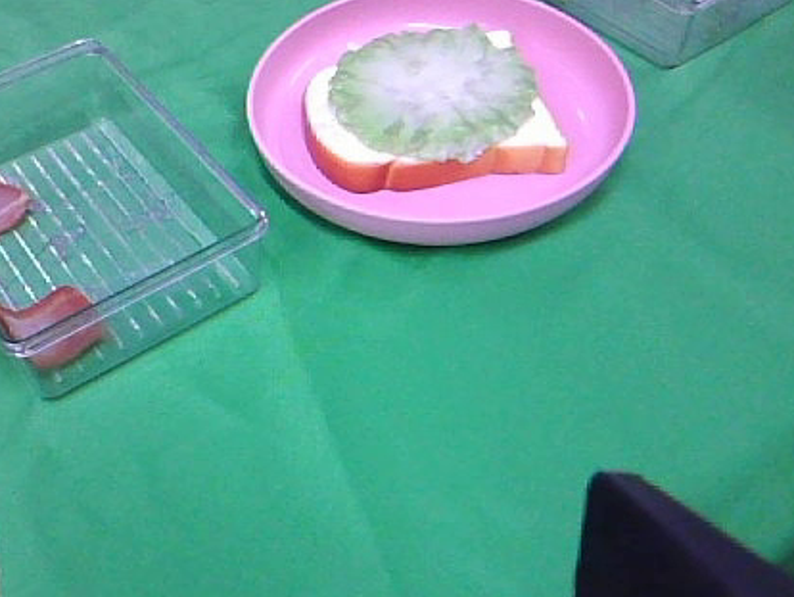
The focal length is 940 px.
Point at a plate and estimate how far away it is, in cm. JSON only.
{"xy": [582, 77], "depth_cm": 54.6}
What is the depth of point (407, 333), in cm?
45.5
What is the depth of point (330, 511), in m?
0.397
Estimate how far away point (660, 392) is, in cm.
42.6
